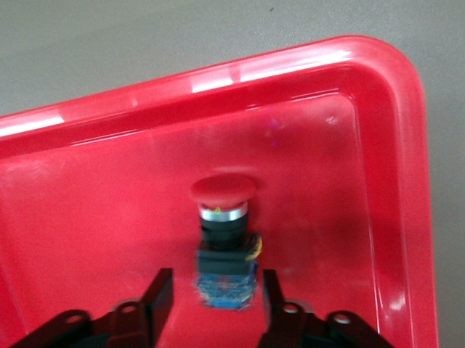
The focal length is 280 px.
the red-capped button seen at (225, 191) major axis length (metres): 0.04
